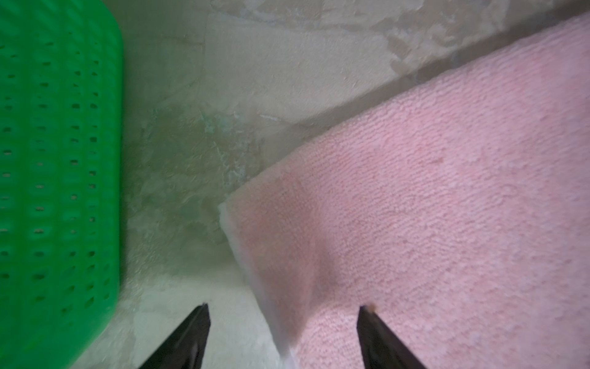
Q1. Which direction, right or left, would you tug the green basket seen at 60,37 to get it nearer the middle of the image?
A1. right

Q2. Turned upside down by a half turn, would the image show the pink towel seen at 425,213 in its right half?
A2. no

